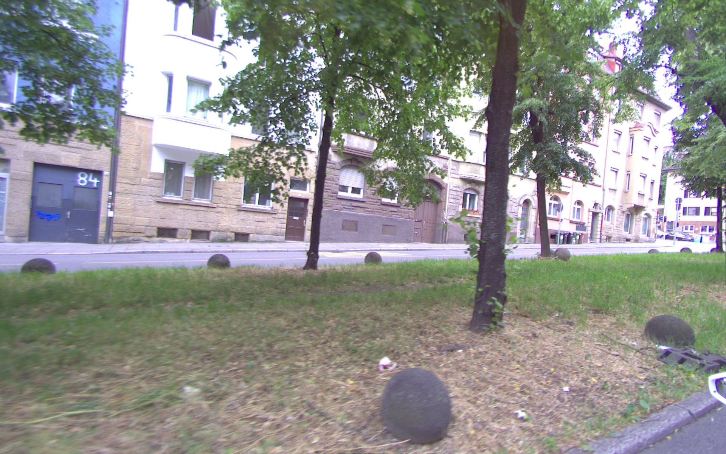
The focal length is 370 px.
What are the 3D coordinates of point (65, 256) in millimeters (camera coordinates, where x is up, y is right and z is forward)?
(-710, -8363, 10388)

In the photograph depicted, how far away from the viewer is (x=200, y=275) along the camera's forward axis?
6.25 m

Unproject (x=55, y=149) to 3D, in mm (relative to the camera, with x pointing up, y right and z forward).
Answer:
(2844, -11505, 13786)

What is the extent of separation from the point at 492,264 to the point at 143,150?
15.6 m

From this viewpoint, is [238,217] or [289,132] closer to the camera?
[289,132]

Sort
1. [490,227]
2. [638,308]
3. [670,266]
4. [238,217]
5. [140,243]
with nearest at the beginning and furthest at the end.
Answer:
[490,227], [638,308], [670,266], [140,243], [238,217]

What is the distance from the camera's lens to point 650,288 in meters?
7.17

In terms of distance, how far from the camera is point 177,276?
603 cm

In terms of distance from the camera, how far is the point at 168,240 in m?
15.2

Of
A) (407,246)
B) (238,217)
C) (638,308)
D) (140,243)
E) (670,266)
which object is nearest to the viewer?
(638,308)

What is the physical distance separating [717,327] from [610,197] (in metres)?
33.7

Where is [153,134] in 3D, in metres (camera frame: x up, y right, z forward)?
(3.63, -8.43, 14.77)

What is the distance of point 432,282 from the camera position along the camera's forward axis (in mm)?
6597

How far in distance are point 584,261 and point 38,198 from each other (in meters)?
18.7

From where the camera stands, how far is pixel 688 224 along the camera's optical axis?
6572 cm

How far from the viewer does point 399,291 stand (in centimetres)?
572

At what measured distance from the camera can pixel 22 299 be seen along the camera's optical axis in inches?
176

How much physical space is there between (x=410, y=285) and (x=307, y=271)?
206cm

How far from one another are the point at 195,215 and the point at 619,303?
15639 millimetres

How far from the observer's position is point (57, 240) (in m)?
13.9

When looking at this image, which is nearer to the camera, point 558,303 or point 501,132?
point 501,132

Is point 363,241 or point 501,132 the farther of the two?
point 363,241

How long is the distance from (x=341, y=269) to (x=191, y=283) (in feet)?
10.3
